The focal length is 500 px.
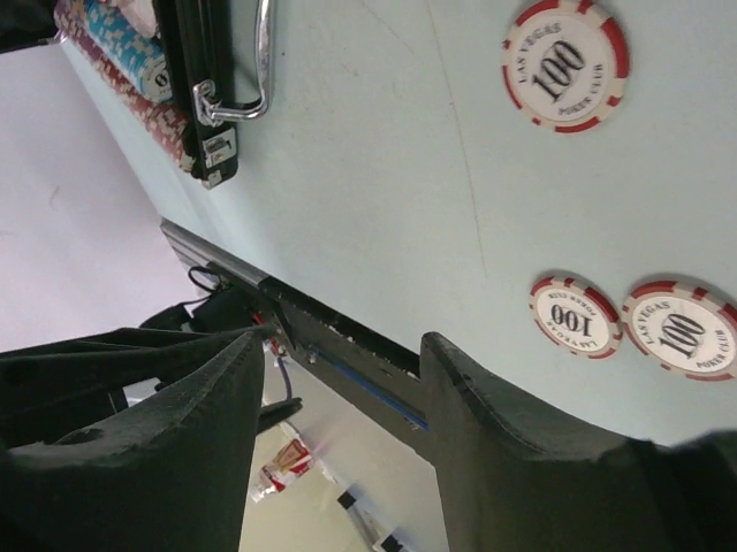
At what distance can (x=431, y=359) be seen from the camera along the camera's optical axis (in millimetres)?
126

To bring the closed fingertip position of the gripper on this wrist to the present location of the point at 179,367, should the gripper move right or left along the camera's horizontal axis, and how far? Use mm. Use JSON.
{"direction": "left", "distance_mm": 57}

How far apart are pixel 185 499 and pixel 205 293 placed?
0.845 metres

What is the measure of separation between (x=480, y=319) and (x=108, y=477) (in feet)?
0.751

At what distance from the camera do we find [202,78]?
28.3 cm

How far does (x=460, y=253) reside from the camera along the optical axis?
0.245 m

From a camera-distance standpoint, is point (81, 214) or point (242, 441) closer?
point (242, 441)

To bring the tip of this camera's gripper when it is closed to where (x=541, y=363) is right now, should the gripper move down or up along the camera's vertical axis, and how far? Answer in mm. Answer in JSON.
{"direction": "down", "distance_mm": 25}

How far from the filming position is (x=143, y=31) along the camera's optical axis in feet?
0.965

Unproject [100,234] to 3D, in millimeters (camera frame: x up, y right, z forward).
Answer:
(68, -433, 775)

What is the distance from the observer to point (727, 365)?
16.6cm

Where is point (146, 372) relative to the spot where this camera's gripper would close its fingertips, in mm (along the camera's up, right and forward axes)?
(-14, -66, 14)

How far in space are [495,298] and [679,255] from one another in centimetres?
9.3

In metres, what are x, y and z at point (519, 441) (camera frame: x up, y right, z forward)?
(-0.022, 0.020, 0.067)

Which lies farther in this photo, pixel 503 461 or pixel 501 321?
pixel 501 321

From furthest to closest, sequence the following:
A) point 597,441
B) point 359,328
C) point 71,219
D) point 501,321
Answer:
point 71,219 > point 359,328 > point 501,321 > point 597,441

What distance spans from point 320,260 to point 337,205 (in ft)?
0.265

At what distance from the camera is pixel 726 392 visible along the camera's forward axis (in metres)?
0.176

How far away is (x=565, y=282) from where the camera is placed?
0.199 meters

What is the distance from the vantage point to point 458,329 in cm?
28.6

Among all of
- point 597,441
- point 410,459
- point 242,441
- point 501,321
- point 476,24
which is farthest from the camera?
point 410,459

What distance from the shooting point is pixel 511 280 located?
0.226m

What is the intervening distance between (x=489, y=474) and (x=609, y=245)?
127mm

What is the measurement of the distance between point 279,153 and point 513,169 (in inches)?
7.32

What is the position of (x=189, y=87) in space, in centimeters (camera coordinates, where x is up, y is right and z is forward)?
(11.0, -10.5, 28.3)

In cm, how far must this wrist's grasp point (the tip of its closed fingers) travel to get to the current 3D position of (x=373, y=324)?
22.7

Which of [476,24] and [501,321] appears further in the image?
[501,321]
